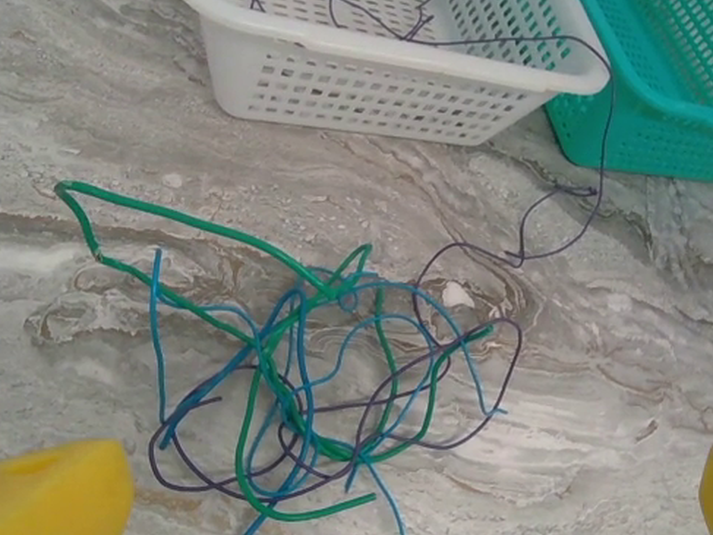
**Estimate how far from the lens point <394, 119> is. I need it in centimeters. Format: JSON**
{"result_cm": 37}

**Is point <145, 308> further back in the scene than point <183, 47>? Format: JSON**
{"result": false}

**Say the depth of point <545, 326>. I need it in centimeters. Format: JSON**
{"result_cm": 36}

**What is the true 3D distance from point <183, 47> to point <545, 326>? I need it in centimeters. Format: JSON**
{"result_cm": 30}

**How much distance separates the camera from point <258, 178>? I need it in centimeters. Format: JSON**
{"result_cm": 35}

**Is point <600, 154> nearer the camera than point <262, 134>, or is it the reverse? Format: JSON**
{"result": "point <262, 134>"}

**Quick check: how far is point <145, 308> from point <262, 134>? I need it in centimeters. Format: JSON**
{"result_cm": 14}

